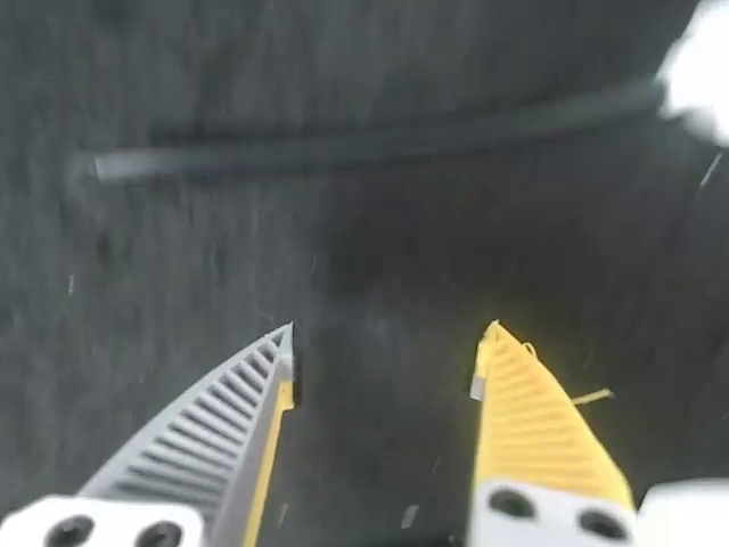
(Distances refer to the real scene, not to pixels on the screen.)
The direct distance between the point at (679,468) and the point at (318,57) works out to 16.3 centimeters.
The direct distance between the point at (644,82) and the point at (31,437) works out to 18.3 centimeters.
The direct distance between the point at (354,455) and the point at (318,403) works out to 2.1 centimeters.
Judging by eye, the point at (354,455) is 15.3 centimeters from the camera.
